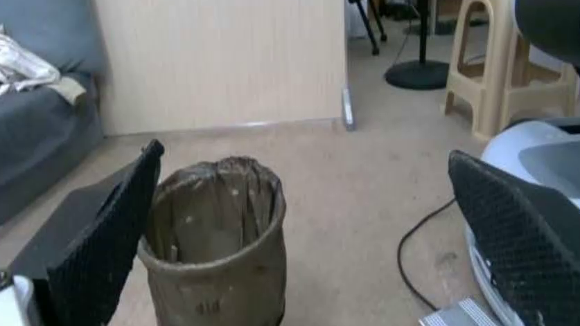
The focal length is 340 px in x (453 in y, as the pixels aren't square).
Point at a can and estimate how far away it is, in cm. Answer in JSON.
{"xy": [214, 263], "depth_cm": 46.0}
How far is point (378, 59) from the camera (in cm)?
247.0
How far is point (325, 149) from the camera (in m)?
1.389
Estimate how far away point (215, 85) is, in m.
1.625
